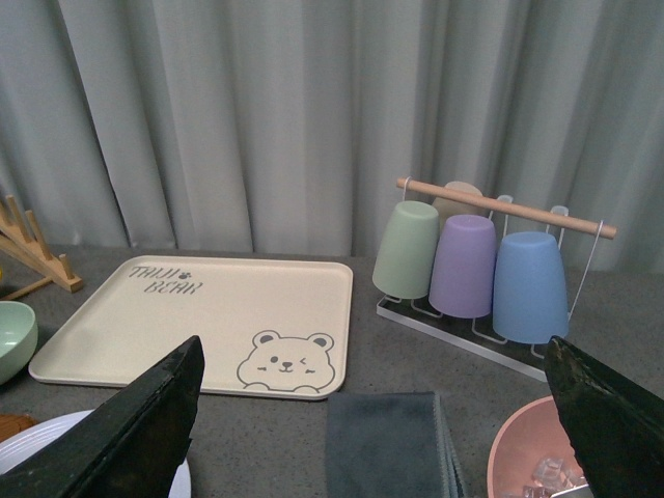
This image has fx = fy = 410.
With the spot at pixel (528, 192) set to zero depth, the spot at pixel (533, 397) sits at -7.7in.
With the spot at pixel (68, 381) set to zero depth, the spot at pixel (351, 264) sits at 9.2in.
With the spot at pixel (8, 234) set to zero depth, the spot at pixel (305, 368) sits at -7.2in.
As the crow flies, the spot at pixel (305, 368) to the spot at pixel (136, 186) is 16.6in.
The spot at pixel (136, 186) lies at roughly 26.4in from the camera.
